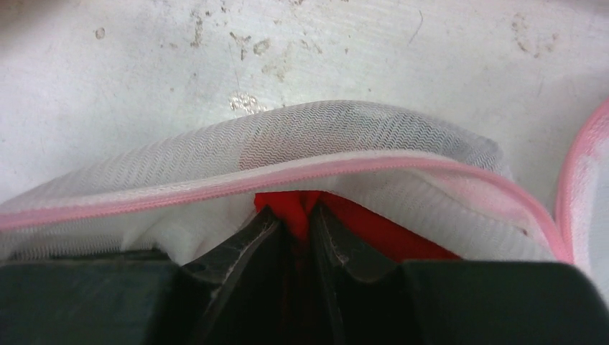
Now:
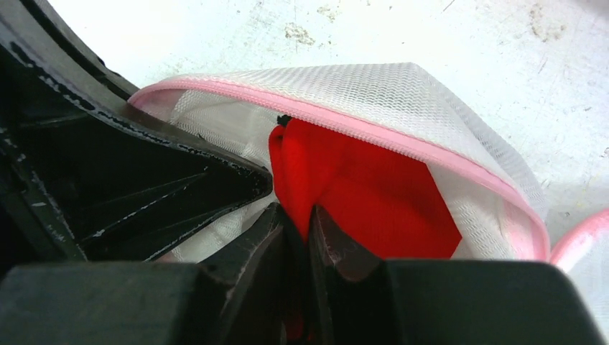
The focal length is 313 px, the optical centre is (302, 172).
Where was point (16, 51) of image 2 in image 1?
out of view
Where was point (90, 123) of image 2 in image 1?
moved
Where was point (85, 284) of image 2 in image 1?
on the gripper
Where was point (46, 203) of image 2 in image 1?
moved
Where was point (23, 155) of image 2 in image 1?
moved
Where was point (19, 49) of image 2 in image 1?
out of view
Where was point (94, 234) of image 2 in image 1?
moved
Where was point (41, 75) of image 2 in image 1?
out of view
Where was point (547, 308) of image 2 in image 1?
on the gripper
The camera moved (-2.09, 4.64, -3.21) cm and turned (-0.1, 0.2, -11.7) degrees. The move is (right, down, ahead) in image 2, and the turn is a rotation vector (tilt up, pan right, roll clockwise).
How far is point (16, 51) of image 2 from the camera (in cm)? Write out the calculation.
Same point in image 1: out of view, so can't triangulate
Depth by eye ≈ 6.5 cm
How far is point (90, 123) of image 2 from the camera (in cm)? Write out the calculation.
Same point in image 1: it moved, so can't triangulate
Depth by eye ≈ 8.4 cm
